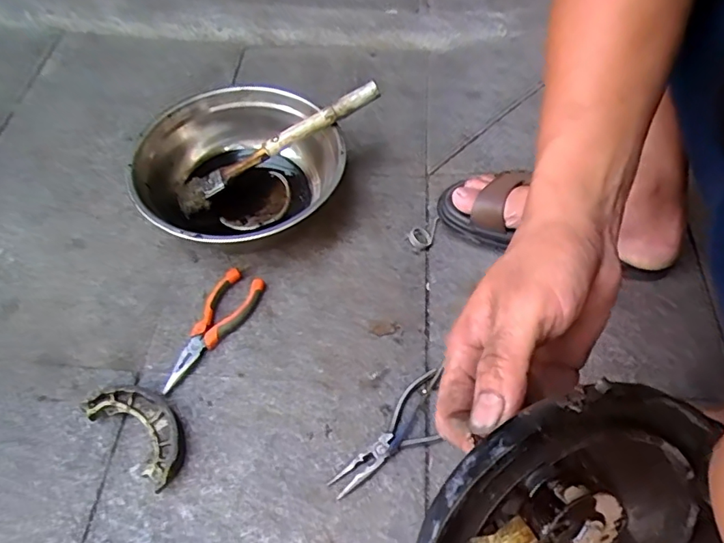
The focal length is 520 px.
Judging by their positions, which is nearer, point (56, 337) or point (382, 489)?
point (382, 489)

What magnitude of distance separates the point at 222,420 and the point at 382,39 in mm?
648

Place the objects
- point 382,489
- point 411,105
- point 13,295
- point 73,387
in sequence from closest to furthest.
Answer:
point 382,489 < point 73,387 < point 13,295 < point 411,105

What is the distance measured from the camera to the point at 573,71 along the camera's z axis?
30.7 cm

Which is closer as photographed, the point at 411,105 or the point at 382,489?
the point at 382,489

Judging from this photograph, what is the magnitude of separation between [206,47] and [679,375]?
0.811 m

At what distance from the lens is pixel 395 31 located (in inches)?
33.19

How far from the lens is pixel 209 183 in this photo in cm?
64.0

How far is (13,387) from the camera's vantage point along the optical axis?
0.525m

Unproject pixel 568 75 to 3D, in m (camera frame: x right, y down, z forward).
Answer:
(0.123, -0.117, 0.309)

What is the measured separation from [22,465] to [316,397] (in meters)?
0.280

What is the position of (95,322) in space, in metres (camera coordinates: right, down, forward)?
(-0.295, 0.057, 0.573)

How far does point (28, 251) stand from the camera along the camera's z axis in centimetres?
61.8

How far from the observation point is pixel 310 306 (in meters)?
0.588

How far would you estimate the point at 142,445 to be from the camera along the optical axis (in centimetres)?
50.0

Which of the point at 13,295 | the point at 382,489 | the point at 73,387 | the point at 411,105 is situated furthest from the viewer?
the point at 411,105

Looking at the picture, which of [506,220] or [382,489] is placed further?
[506,220]

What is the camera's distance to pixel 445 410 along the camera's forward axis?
0.254m

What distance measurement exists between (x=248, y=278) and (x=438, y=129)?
13.35 inches

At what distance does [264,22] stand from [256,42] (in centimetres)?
3.3

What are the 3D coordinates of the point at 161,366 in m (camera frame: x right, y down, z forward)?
(-0.211, 0.100, 0.545)

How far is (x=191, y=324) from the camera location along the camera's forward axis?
22.43 inches

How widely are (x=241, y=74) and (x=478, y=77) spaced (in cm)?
36.9
